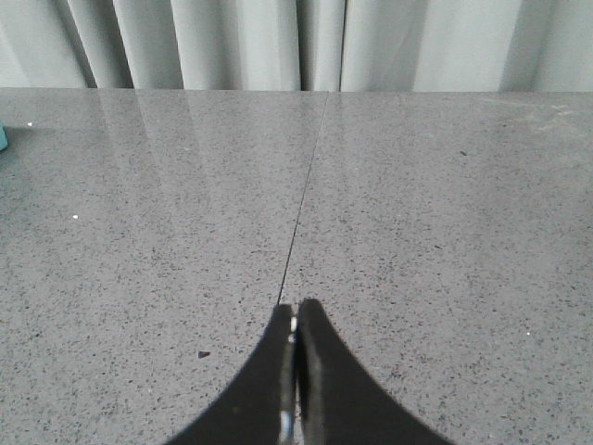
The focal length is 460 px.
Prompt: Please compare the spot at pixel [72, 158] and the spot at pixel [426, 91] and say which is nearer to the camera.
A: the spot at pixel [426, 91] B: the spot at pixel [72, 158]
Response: B

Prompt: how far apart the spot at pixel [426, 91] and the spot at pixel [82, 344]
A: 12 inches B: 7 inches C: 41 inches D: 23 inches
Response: D

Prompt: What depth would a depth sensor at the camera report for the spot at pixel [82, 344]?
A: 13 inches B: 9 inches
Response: A

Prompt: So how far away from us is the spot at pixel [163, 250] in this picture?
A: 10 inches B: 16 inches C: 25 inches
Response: B

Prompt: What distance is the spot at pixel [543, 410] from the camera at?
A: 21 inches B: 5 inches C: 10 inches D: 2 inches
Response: C

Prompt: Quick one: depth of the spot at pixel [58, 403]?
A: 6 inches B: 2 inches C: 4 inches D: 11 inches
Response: D

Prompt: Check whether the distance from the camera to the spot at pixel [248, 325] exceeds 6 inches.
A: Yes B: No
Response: A

